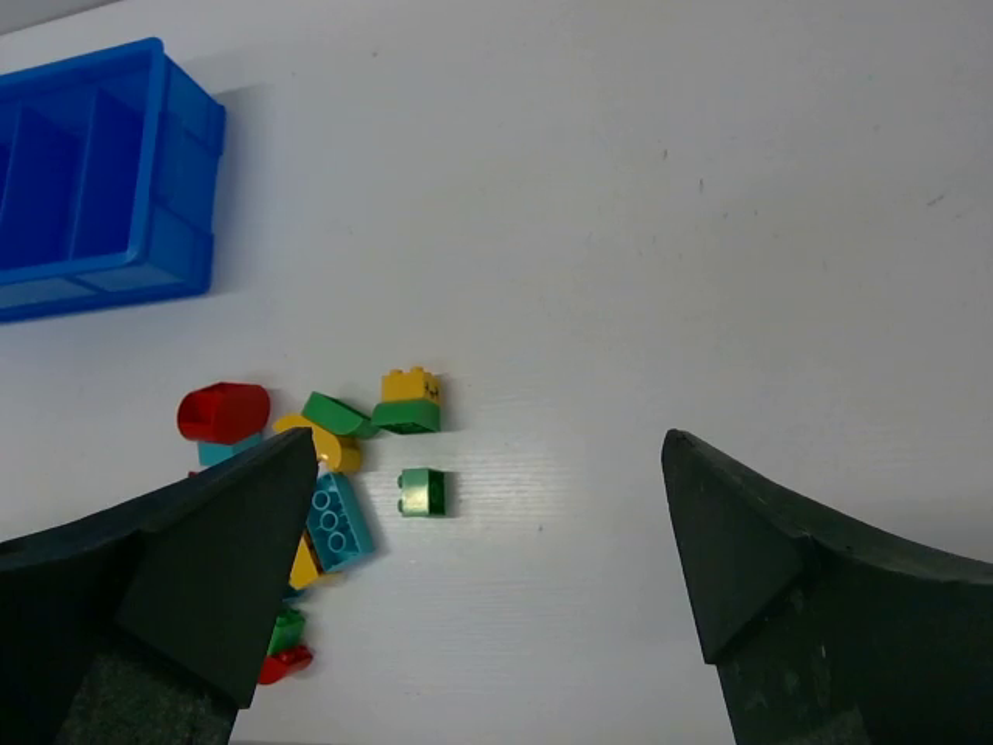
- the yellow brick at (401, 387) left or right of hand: Left
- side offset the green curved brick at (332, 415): 12.1 cm left
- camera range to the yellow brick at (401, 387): 42.1 cm
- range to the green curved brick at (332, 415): 43.0 cm
